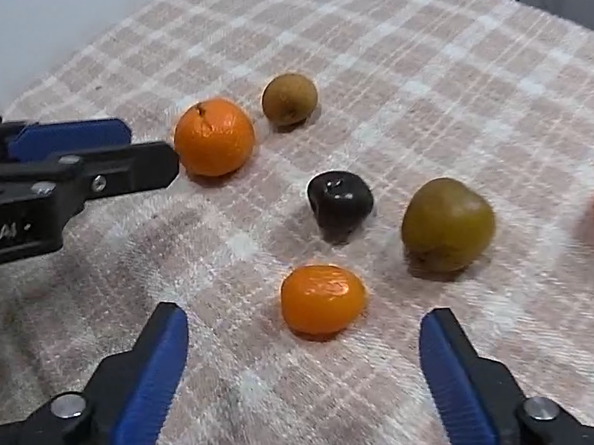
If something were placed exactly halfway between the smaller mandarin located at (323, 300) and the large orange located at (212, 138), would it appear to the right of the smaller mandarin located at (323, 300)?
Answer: no
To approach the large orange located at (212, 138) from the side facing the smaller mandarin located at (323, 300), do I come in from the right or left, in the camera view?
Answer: right
